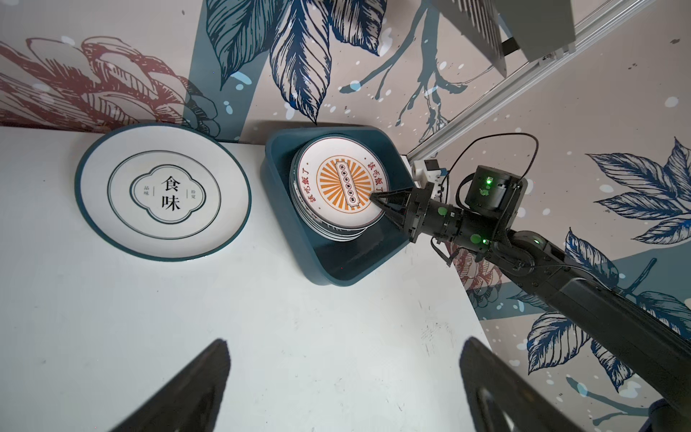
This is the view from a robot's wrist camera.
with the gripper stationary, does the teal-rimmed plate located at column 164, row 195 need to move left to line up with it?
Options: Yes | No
No
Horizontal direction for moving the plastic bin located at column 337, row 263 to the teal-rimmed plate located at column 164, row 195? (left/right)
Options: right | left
left
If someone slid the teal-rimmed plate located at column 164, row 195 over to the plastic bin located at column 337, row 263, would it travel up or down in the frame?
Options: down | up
down
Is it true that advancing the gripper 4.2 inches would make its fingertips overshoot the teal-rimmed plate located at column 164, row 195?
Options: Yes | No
No
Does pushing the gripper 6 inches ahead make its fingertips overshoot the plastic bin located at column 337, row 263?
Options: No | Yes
No
